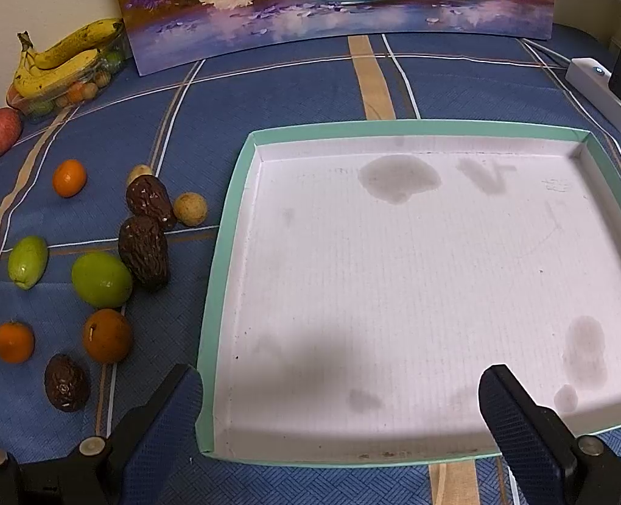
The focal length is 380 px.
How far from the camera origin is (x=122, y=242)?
0.241 metres

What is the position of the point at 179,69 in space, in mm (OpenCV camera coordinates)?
(-177, -243, 435)

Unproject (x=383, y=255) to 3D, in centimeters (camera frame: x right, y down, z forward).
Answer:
(4.7, 0.2, 23.4)

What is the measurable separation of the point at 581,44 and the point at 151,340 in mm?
666

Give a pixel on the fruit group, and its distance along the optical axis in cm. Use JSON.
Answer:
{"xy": [101, 279], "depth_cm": 22.4}

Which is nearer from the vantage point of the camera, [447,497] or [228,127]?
[447,497]

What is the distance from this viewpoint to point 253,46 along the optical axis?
1.415 ft

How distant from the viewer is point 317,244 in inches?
9.68

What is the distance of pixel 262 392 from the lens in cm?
19.7

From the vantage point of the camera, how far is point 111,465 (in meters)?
0.062

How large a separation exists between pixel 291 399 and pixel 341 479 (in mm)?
51

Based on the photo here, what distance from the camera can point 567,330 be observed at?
0.611 ft

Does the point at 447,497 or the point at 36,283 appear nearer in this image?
the point at 447,497

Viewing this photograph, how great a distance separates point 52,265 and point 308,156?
0.808ft

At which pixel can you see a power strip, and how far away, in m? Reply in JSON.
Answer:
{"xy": [606, 97], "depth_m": 0.284}

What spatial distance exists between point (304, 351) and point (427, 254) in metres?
0.098

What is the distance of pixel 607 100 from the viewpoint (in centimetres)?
28.4

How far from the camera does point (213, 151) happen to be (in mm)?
317

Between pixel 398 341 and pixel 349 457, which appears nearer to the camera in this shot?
pixel 349 457
